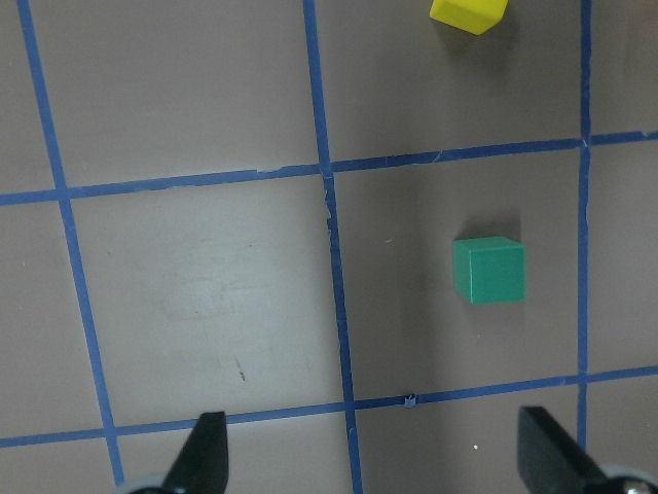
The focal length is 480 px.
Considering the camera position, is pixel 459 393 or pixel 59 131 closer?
pixel 59 131

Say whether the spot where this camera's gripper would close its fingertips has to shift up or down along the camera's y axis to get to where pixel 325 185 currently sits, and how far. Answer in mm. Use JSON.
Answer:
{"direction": "up", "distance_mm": 115}

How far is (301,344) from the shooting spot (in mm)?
464

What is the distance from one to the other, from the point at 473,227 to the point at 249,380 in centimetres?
26.2

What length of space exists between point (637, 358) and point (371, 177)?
0.330 meters

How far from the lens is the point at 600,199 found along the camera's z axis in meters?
0.450

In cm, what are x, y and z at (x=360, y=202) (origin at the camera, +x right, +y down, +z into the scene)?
(2.6, -4.3, 44.0)

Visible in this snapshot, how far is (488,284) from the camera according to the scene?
16.09 inches

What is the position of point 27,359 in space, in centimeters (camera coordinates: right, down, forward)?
(-29.1, 10.6, 45.4)

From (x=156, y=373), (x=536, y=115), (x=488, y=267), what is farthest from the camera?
(x=156, y=373)

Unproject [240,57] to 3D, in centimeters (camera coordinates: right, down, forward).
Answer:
(-7.9, -16.5, 41.1)

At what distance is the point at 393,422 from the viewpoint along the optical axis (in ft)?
1.589

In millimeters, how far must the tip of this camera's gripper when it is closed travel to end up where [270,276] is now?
299

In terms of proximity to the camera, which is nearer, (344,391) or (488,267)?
(488,267)

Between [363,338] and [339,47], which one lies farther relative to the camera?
[363,338]

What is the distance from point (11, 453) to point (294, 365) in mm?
296

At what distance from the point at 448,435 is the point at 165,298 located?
0.315 m

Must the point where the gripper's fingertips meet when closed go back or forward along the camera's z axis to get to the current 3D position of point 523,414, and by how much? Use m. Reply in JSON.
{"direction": "back", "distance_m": 0.019}

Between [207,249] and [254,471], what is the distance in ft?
0.771

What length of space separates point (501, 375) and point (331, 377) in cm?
17.1

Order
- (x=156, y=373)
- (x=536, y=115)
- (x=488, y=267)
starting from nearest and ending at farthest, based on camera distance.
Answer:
(x=488, y=267), (x=536, y=115), (x=156, y=373)

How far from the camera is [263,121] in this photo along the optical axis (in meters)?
0.422

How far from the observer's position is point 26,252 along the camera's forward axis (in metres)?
0.435

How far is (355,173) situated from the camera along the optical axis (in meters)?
0.435

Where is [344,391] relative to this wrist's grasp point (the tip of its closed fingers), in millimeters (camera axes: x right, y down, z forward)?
(1, 85, 315)

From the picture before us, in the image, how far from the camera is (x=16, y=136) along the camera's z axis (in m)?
0.415

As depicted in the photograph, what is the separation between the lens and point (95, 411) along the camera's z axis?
18.41 inches
